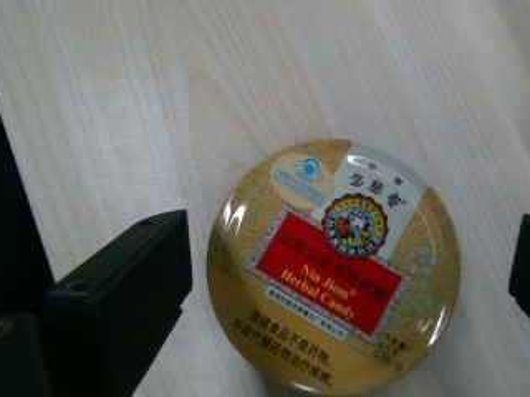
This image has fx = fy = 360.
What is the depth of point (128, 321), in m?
0.064
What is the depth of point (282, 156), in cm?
10.3
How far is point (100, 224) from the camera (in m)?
0.121
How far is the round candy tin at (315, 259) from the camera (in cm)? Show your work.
True span ≈ 6.9 cm
Edge pixels: (220, 212), (444, 323)
Span in the image = √((444 - 220)² + (323 - 212)²) = 250 px
Distance = focal length · true span / span in the image = 360 · 6.9 / 250 = 9.9 cm
